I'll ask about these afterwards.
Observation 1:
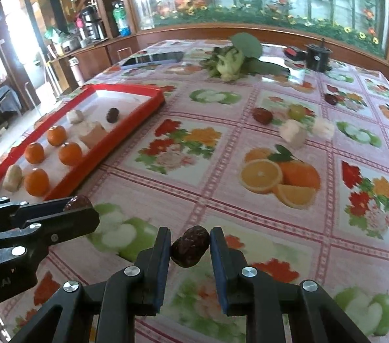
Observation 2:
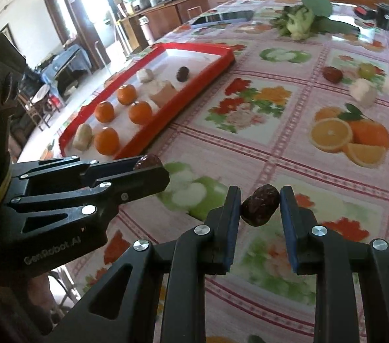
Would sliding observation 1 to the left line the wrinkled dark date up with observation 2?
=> no
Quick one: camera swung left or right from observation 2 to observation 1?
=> right
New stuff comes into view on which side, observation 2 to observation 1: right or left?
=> right
